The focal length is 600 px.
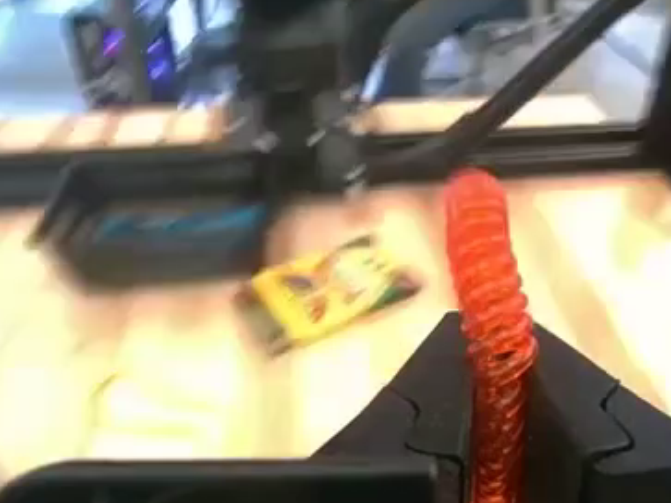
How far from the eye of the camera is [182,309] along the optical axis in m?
0.435

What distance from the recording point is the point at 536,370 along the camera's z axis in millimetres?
78

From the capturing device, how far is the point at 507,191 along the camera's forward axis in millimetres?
542

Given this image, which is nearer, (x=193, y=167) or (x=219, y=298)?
(x=219, y=298)

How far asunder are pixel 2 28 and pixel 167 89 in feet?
5.990

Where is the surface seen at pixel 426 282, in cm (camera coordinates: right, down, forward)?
(6.9, 2.3, 44.4)

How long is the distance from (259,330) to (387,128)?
30.1 centimetres

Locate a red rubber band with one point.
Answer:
(488, 330)

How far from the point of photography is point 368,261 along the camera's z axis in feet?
1.468

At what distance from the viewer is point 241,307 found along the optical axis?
432mm

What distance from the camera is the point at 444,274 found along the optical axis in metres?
0.449

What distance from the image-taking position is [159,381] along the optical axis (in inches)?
15.10

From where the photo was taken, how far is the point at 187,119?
68.4 centimetres

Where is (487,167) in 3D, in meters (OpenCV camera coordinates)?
(0.145, -0.080, 0.556)

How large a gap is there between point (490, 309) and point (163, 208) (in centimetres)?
47.3

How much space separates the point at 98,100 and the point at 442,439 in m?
2.576

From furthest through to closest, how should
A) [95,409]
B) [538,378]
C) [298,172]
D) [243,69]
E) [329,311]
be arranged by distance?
[298,172] > [243,69] > [329,311] > [95,409] > [538,378]

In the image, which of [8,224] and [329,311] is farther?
[8,224]
